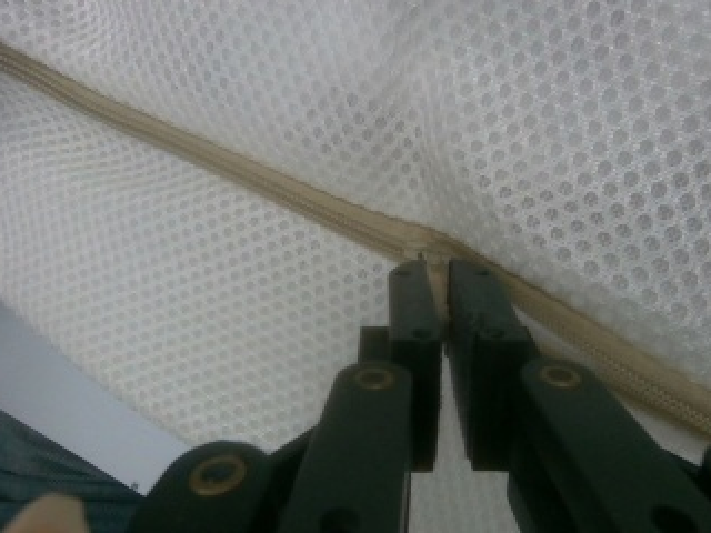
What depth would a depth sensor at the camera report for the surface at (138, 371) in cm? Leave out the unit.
15.5
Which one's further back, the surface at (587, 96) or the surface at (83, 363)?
surface at (83, 363)
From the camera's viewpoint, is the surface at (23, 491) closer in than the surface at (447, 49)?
no
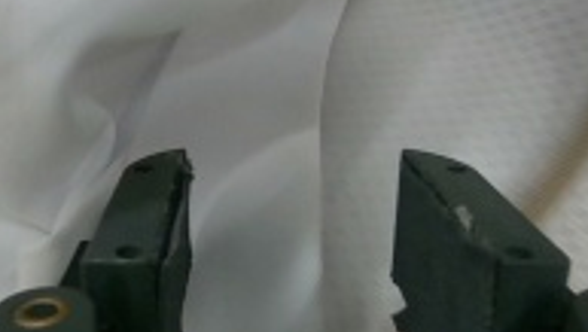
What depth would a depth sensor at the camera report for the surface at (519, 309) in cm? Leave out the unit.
6.9
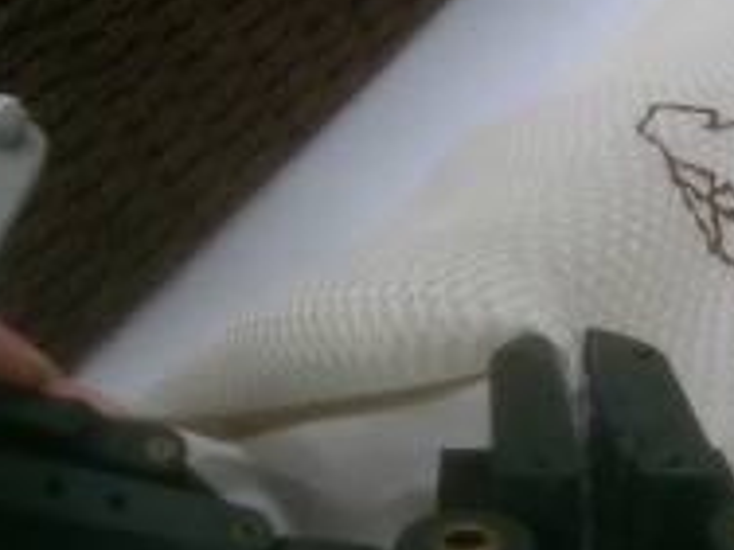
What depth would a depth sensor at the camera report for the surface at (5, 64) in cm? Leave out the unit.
25.0
